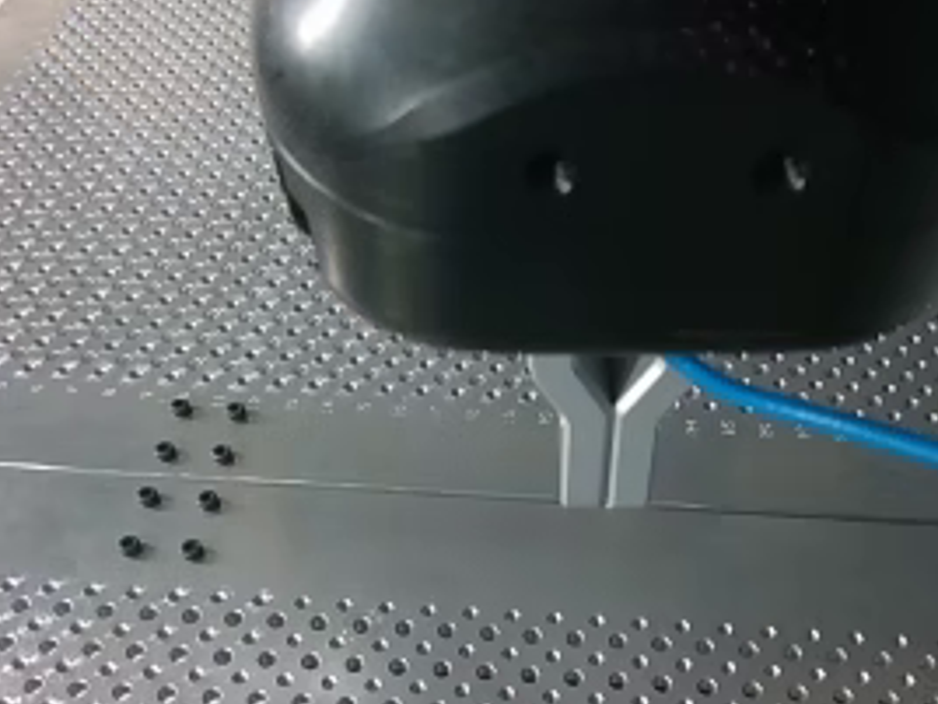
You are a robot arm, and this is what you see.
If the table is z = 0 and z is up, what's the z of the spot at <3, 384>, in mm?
0 mm
